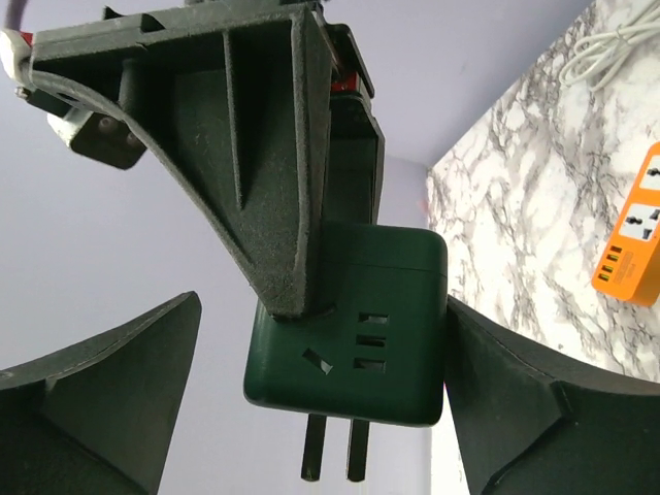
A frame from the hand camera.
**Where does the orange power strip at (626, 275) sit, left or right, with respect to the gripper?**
right

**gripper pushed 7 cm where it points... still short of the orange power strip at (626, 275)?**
Yes

